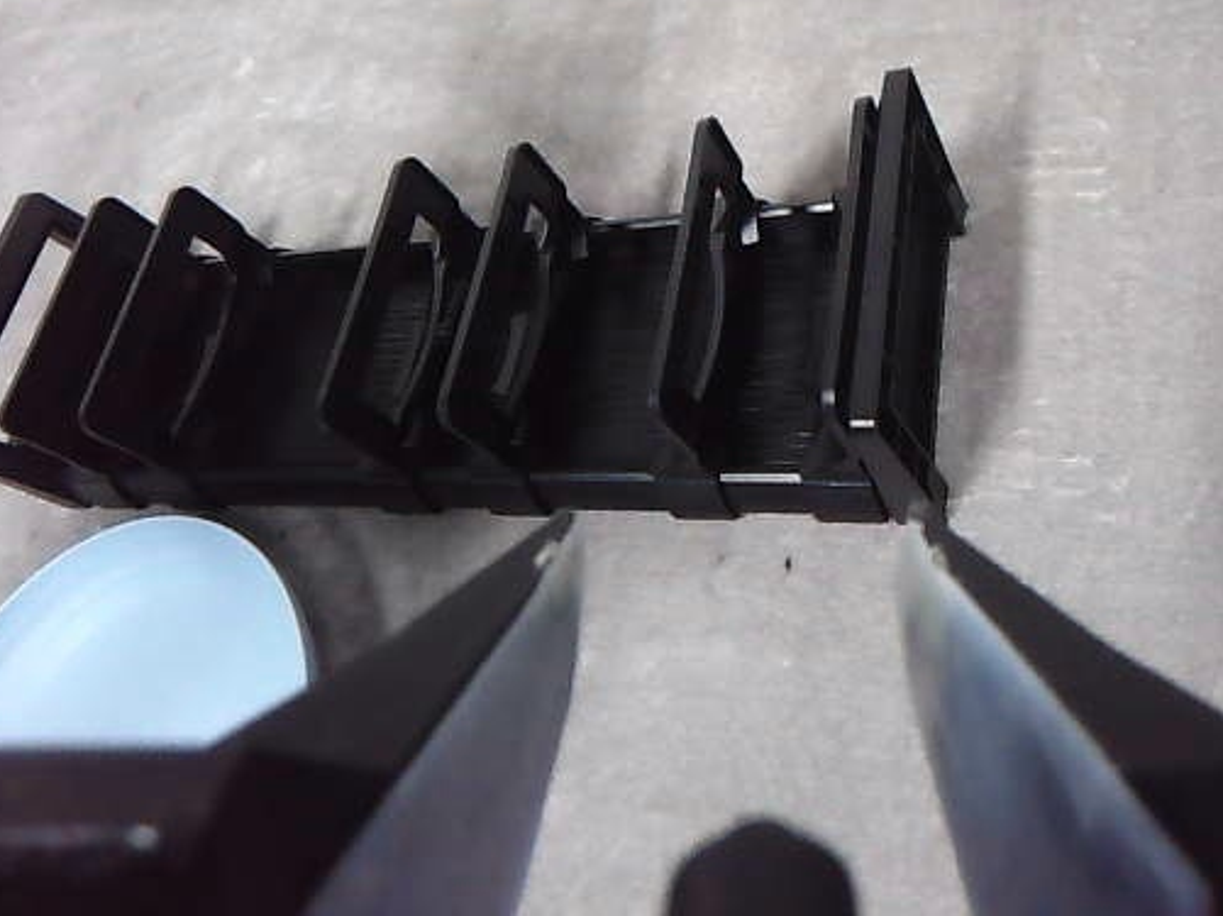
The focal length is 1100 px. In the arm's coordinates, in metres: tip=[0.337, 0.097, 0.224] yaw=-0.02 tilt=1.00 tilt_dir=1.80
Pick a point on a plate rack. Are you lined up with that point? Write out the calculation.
Plate rack: pixel (508, 333)
Where the gripper would land if lowered vertically: (1007, 831)
Gap right in the image: about -0.148 m
Gap up in the image: about 0.161 m
Image right, in the arm's axes = (cos(yaw), sin(yaw)) = (cos(-0.02), sin(-0.02)) = (1.000, -0.020)
Image up, in the arm's axes = (-sin(yaw), cos(yaw)) = (0.020, 1.000)
Move = gap right * image right + gap up * image up = -0.148 * (1.000, -0.020) + 0.161 * (0.020, 1.000) = (-0.145, 0.164) m
Goal = tip + move = (0.337, 0.097) + (-0.145, 0.164) = (0.192, 0.261) m
Length of the move = sqrt((-0.145)^2 + 0.164^2) = 0.219 m
Lined up (within 0.02 m)? 0.219 >= 0.02, so no
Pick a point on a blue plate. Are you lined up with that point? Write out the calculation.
Blue plate: pixel (128, 636)
Where the gripper would land if lowered vertically: (1007, 831)
Gap right in the image: about -0.342 m
Gap up in the image: about 0.088 m
Image right, in the arm's axes = (cos(yaw), sin(yaw)) = (cos(-0.02), sin(-0.02)) = (1.000, -0.020)
Image up, in the arm's axes = (-sin(yaw), cos(yaw)) = (0.020, 1.000)
Move = gap right * image right + gap up * image up = -0.342 * (1.000, -0.020) + 0.088 * (0.020, 1.000) = (-0.340, 0.095) m
Goal = tip + move = (0.337, 0.097) + (-0.340, 0.095) = (-0.003, 0.192) m
Length of the move = sqrt((-0.340)^2 + 0.095^2) = 0.353 m
Lined up (within 0.02 m)? 0.353 >= 0.02, so no
